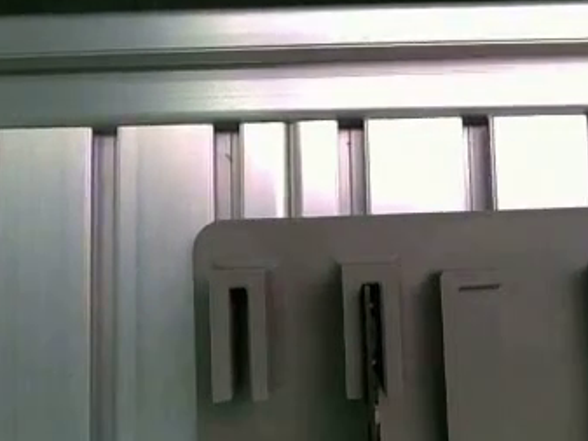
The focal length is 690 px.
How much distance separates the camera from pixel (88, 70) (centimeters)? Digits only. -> 22.1
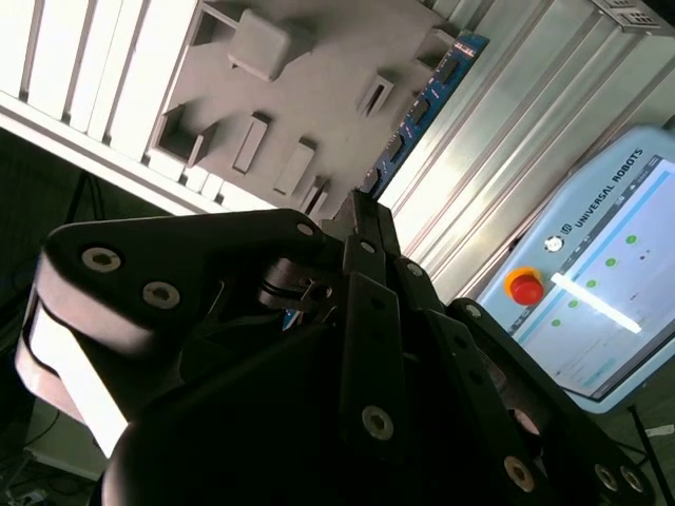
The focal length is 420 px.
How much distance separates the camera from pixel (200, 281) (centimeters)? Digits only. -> 7.9
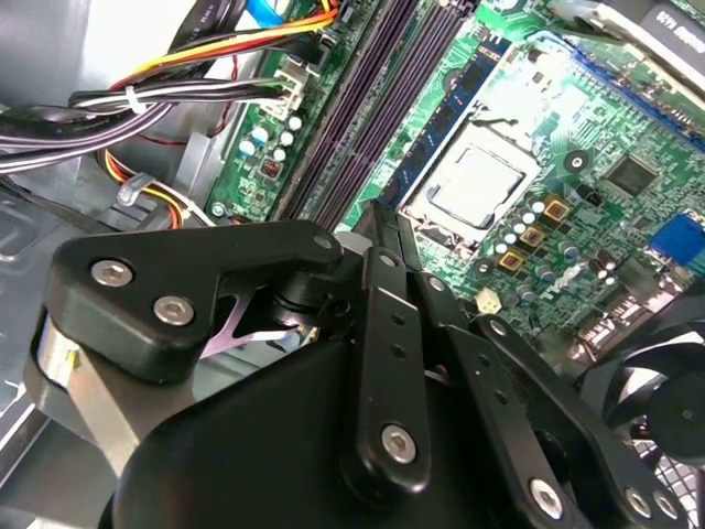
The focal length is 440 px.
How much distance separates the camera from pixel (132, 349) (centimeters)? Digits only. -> 6.7
